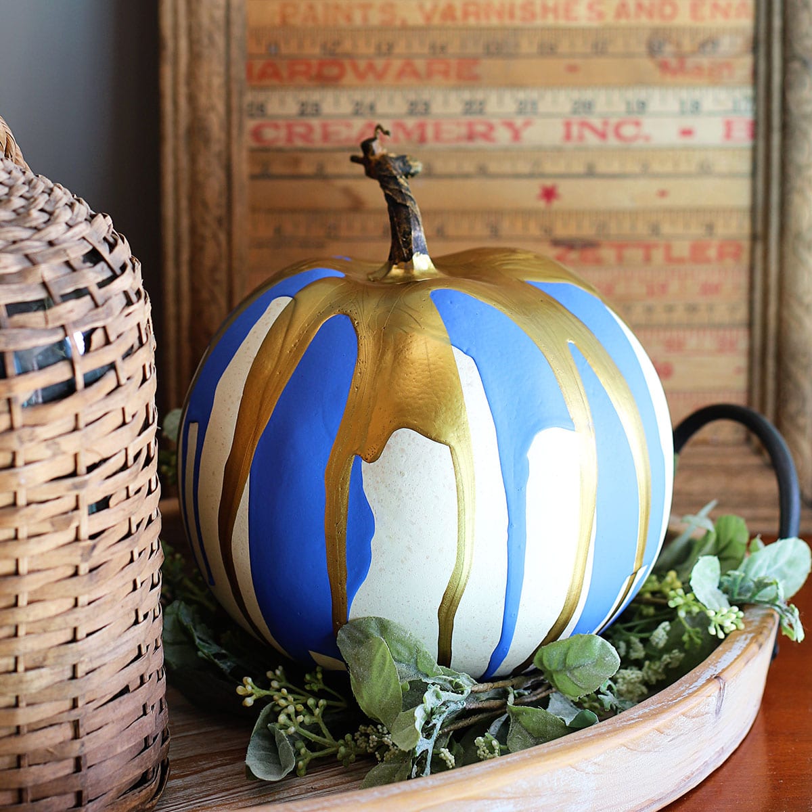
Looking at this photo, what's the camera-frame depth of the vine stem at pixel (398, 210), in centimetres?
69.5 cm
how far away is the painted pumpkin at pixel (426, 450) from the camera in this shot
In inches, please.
23.9 in
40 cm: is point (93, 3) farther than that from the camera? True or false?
true
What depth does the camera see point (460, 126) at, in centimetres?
92.0 cm
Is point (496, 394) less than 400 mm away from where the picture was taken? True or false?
false
